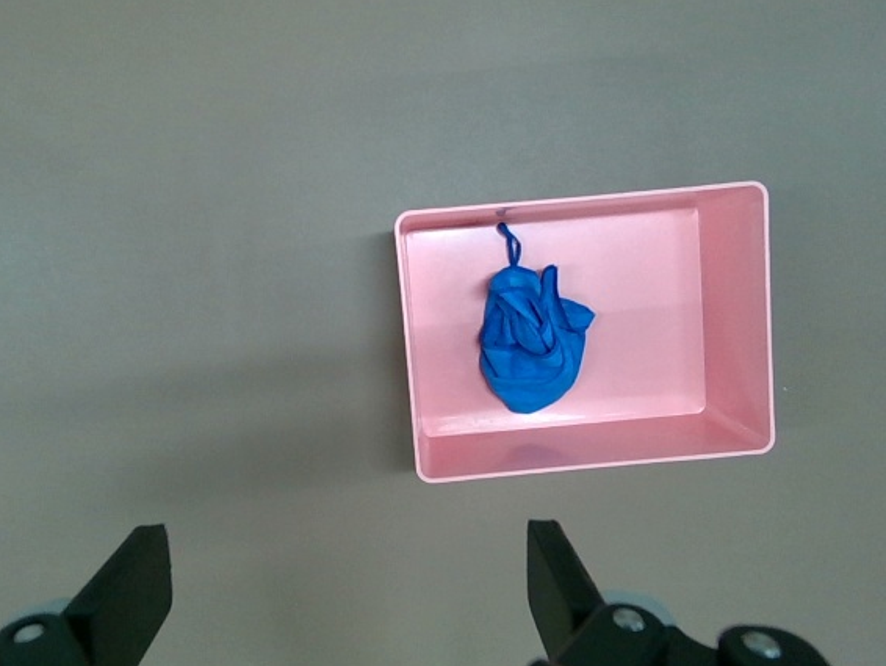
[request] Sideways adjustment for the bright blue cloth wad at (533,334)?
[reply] Right by 151 millimeters.
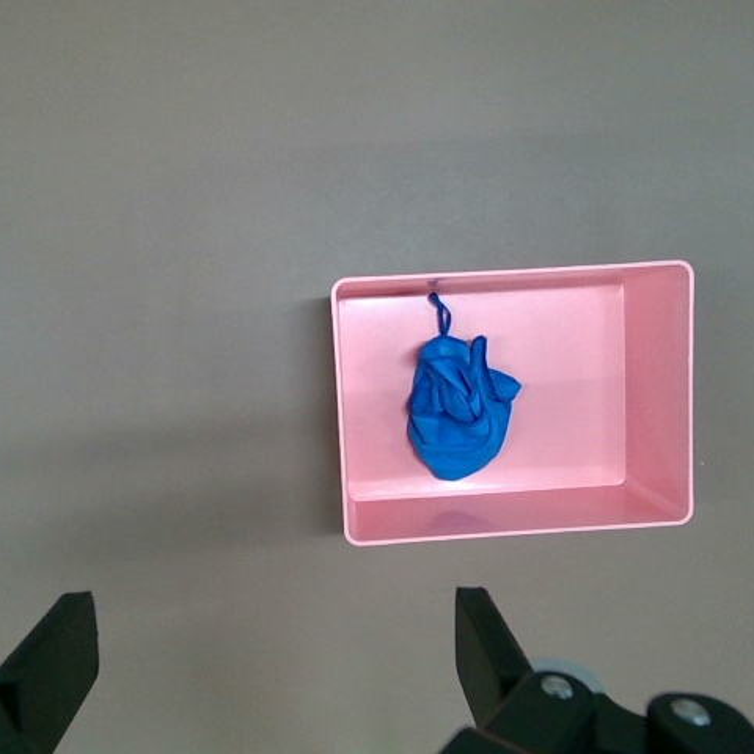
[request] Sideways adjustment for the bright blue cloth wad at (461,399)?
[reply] Right by 154 millimeters.
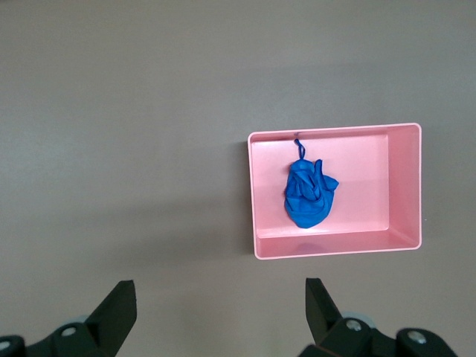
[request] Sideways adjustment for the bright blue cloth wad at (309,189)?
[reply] Right by 156 millimeters.
